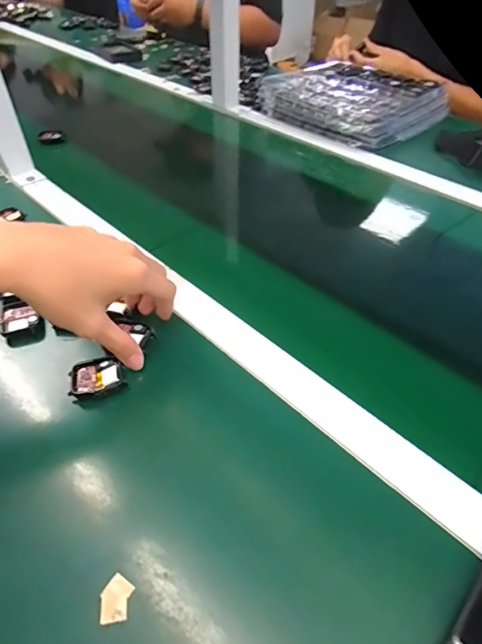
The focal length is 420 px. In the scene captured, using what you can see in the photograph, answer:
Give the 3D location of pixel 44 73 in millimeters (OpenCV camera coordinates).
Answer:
(-978, -1237, 2074)

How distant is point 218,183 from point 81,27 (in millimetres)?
933

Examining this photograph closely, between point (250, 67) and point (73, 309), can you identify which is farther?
point (250, 67)

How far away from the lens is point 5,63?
222.3 centimetres

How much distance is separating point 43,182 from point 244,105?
17.74 inches

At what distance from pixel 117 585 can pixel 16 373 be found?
210mm

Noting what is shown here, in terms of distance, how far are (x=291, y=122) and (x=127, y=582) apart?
787 mm

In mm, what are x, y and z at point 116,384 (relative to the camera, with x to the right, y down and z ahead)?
(-108, 54, 359)

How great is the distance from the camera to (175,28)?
4.111 feet

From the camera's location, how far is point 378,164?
2.315 ft

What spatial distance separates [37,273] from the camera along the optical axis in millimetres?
289

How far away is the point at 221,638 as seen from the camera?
0.242m

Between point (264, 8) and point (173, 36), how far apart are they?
0.296 meters

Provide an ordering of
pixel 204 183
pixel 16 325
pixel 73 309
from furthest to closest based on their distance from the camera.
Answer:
pixel 204 183
pixel 16 325
pixel 73 309

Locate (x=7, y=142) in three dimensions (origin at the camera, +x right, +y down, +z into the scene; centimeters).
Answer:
(-34.2, -26.3, 61.0)

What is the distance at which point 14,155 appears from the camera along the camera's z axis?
622 mm

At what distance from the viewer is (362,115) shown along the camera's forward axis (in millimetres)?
706

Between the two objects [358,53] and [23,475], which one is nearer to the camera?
[23,475]

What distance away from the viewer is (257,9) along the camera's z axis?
1152 mm

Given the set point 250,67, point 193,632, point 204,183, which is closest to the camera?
point 193,632

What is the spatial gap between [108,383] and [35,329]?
0.363 feet

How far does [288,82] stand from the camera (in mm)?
817

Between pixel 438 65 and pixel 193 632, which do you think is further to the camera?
pixel 438 65
